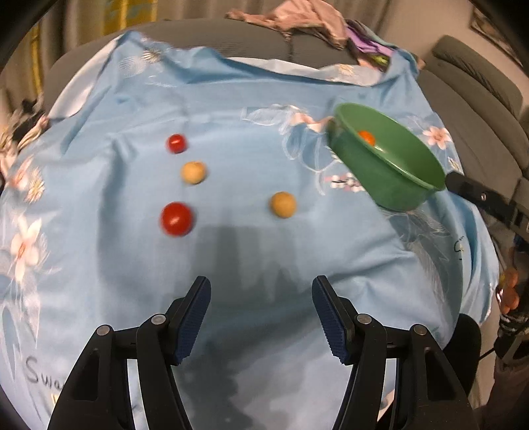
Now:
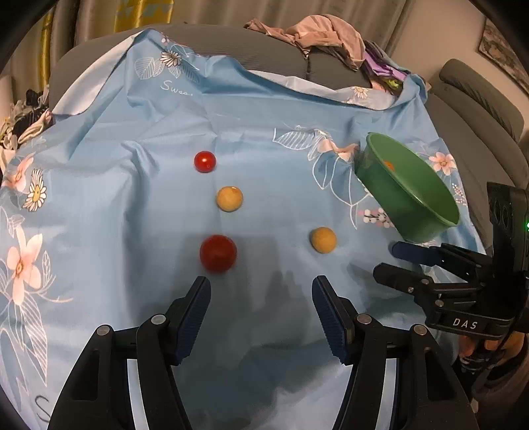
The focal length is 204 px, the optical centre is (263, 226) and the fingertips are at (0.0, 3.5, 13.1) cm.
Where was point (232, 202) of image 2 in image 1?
[195, 175]
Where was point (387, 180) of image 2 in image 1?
[358, 146]
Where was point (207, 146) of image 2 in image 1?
[178, 129]
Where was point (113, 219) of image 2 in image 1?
[94, 198]
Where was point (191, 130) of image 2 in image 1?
[165, 117]
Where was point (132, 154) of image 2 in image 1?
[112, 143]
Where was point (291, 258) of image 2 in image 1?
[247, 224]
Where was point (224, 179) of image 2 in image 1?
[194, 157]
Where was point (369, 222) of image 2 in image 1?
[337, 187]
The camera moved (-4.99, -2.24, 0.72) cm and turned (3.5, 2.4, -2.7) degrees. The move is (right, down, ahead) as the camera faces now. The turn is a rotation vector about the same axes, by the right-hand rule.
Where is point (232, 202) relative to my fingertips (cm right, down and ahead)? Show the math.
Match in image 1: (195, 175)
Lens distortion: too large to triangulate
Depth by eye ≈ 19.9 cm
Right of the camera = (x − centre x) × depth ÷ focal length = (232 − 263) × 19.9 ÷ 204 = -3.0 cm
Down from the camera = (y − centre y) × depth ÷ focal length = (202 − 226) × 19.9 ÷ 204 = -2.3 cm
From the fingertips = (right, down, depth) − fingertips = (-3.0, -2.3, 19.9) − (0.0, 3.5, 13.1) = (-3.0, -5.8, 6.8) cm
Between the fingers? no
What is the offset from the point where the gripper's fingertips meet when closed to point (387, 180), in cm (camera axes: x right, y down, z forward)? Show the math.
Match in image 1: (358, 146)
Lens distortion: too large to triangulate
Depth by eye ≈ 21.4 cm
Right of the camera ≈ 15.3 cm
Down from the camera ≈ -5.8 cm
From the fingertips = (right, down, depth) − fingertips = (15.3, -5.8, 21.4) − (0.0, 3.5, 13.1) = (15.3, -9.3, 8.3) cm
Between the fingers? no
